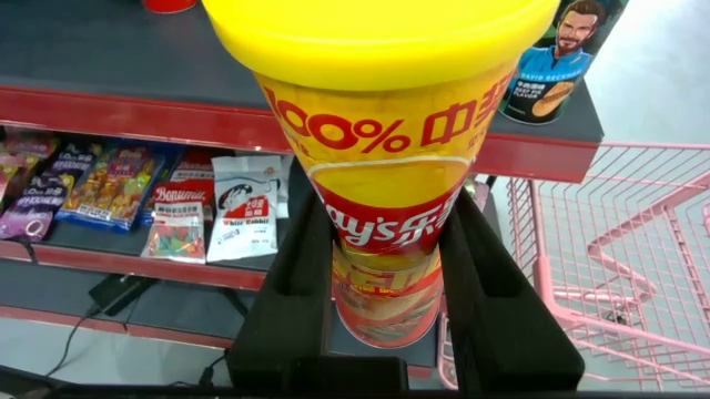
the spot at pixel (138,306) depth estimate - 106.6 cm
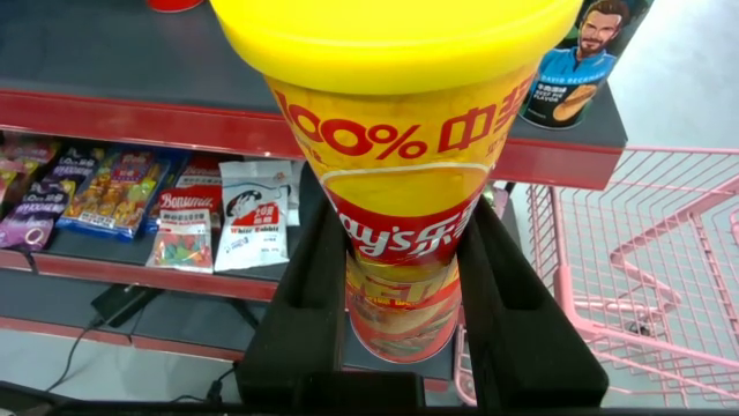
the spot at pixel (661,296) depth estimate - 99.6 cm
